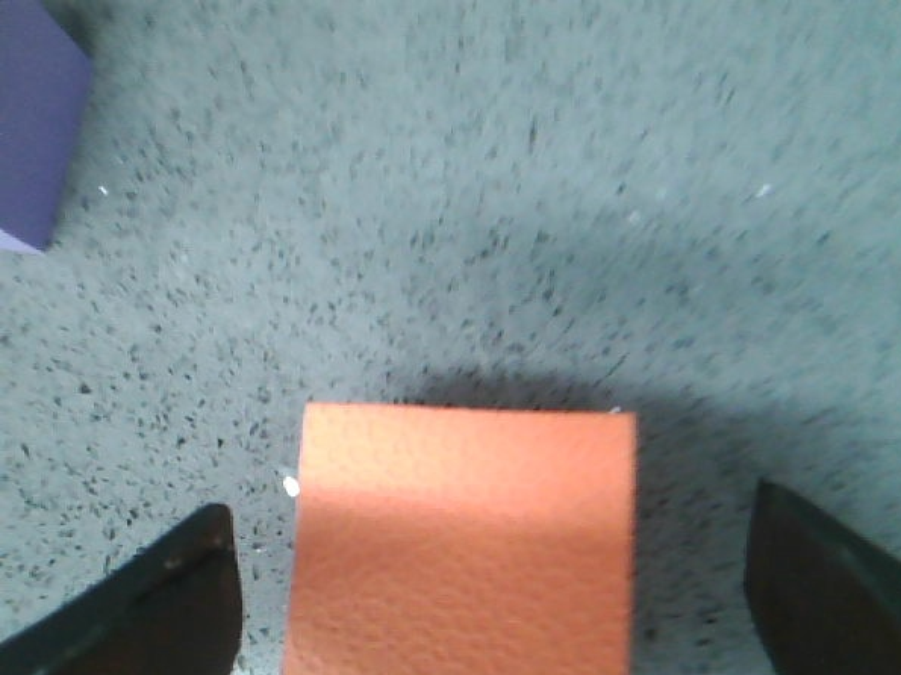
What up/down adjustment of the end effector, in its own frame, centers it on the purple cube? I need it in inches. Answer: 2.7 inches up
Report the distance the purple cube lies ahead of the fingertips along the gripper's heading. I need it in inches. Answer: 4.3 inches
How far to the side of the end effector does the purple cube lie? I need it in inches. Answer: 4.6 inches left
